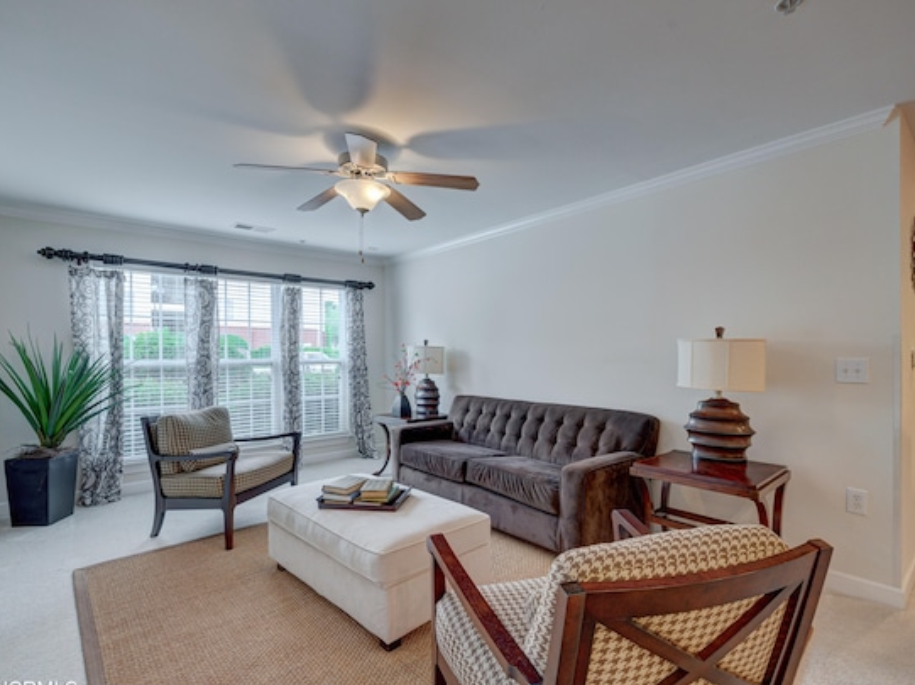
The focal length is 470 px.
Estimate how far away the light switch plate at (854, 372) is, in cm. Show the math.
Edge pixels: (835, 370), (869, 370)
Actual span ~ 17.7 cm
Span in pixels = 869 - 835 = 34 px
Depth = focal length * actual span / span in pixels = 470 * 17.7 / 34 = 244.7 cm
